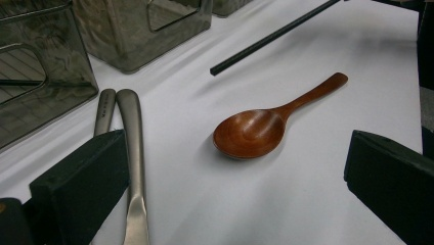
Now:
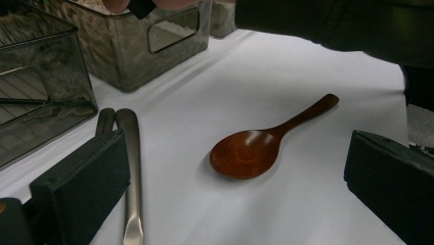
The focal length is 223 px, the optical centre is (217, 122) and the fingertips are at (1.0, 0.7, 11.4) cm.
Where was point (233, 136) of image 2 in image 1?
[237, 115]
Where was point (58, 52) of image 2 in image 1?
[54, 28]
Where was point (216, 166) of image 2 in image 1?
[220, 146]
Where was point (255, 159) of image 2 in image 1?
[260, 139]
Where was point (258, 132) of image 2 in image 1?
[263, 111]
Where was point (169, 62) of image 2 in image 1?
[171, 42]
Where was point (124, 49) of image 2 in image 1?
[123, 28]
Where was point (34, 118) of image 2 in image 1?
[33, 99]
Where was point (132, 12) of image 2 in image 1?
out of view
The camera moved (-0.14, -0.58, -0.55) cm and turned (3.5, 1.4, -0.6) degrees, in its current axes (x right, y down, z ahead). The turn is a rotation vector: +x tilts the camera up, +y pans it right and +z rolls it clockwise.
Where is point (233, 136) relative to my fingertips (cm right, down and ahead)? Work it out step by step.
Match in image 1: (237, 115)
Lens distortion: small
Without the rotation = (237, 115) rotated by (-3.5, -1.4, 0.6) degrees = (232, 129)
Disparity in y = 129 - 136 = -7 px, too small to triangulate
Estimated depth: about 18.6 cm
Right of the camera = (x - centre x) * depth / focal length = (233 - 217) * 18.6 / 223 = 1.3 cm
Down from the camera = (y - centre y) * depth / focal length = (136 - 122) * 18.6 / 223 = 1.2 cm
Offset = (right, down, depth) - fingertips = (1.3, 1.2, 18.6) - (1.0, 0.7, 11.4) = (0.3, 0.5, 7.2) cm
Between the fingers? no
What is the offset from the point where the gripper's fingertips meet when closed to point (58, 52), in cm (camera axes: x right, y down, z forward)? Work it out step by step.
Match in image 1: (54, 28)
Lens distortion: small
Without the rotation = (54, 28) rotated by (-3.5, -1.4, 0.6) degrees = (50, 40)
Disparity in y = 40 - 52 = -12 px
Pixels from centre = 40 - 122 = -82 px
Depth = (focal length * move down - pixels from centre * move ahead) / disparity = (223 * (-0.58) - (-82) * (-0.55)) / (-12) = (-129.34 - 45.1) / (-12) = -174.44 / (-12) = 14.5 cm
Right of the camera = (x - centre x) * depth / focal length = (58 - 217) * 14.5 / 223 = -10.3 cm
Down from the camera = (y - centre y) * depth / focal length = (52 - 122) * 14.5 / 223 = -4.6 cm
Offset = (right, down, depth) - fingertips = (-10.3, -4.6, 14.5) - (1.0, 0.7, 11.4) = (-11.3, -5.3, 3.1) cm
Between the fingers? no
